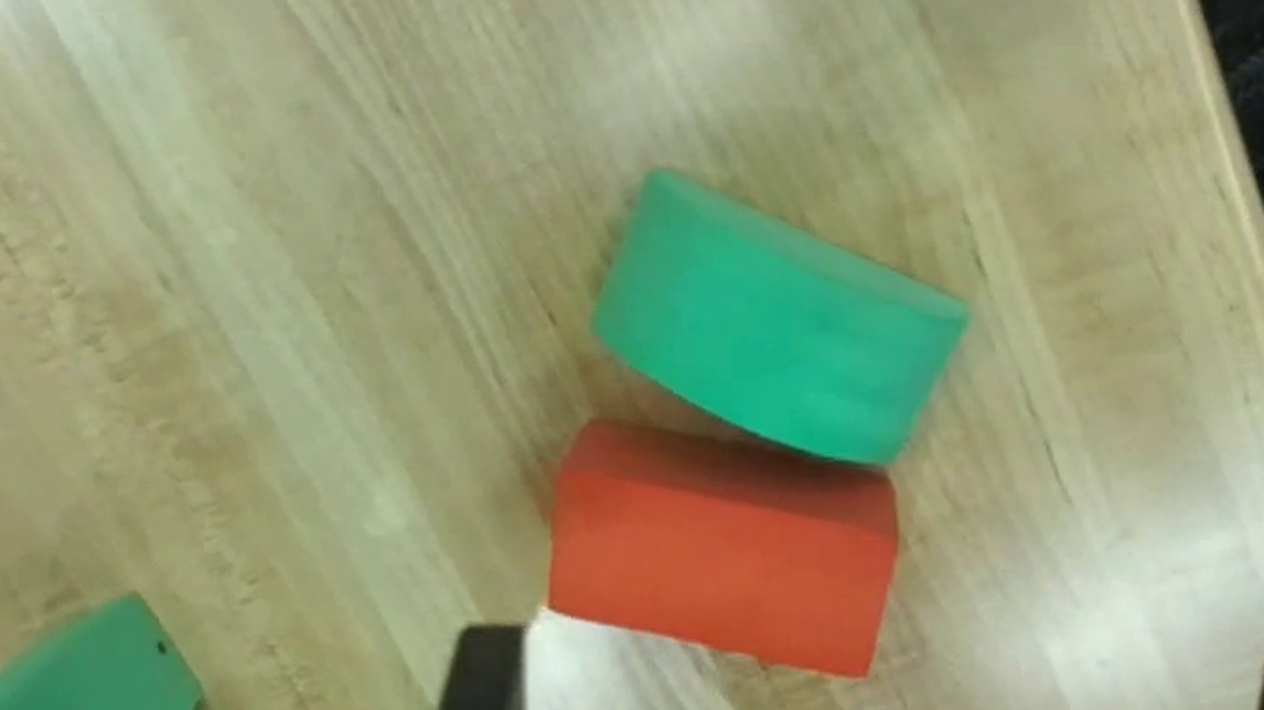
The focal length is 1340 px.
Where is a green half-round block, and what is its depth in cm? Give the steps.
Position in the image: (761, 321)
Endpoints: (617, 259), (926, 398)
Size in pixels = √((926 - 617)² + (398 - 259)²) = 339 px
Real size ≈ 7.5 cm
Distance from the camera = focal length × real size / size in pixels = 1340 × 7.5 / 339 = 29.6 cm
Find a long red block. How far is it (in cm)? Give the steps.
Position in the image: (721, 540)
Endpoints: (552, 512), (889, 579)
Size in pixels = √((889 - 552)² + (579 - 512)²) = 344 px
Real size ≈ 7.7 cm
Distance from the camera = focal length × real size / size in pixels = 1340 × 7.7 / 344 = 30.0 cm
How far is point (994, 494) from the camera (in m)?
0.33
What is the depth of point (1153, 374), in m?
0.31
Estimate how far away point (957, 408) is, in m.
0.32
